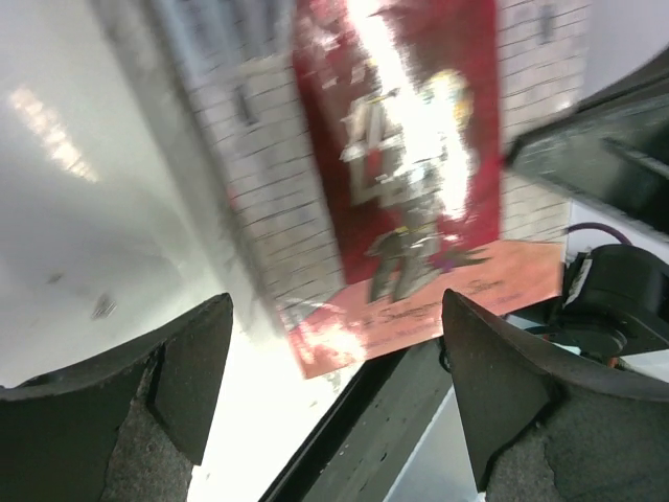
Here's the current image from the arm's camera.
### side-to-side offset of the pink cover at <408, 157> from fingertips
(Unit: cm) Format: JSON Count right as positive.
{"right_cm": 2.6}

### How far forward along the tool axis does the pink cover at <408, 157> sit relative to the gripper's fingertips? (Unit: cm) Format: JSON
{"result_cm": 3.9}

